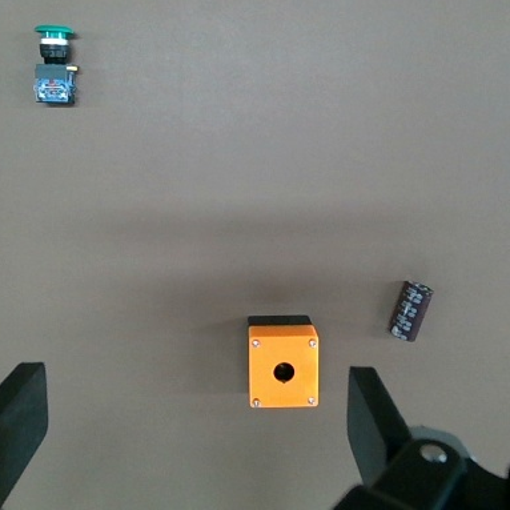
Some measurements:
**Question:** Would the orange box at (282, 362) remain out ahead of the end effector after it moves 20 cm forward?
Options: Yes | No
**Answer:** Yes

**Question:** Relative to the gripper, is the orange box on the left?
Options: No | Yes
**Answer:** No

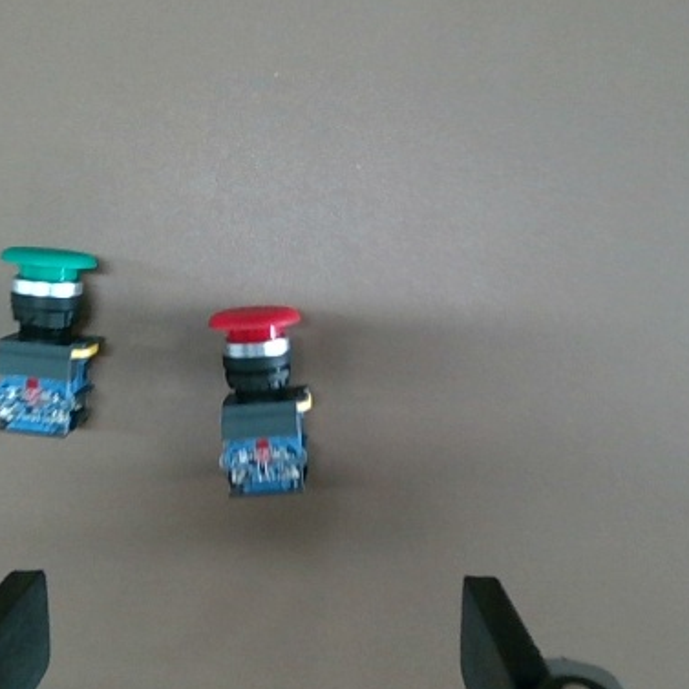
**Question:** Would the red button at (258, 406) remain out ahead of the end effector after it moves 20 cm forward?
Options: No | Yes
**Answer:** No

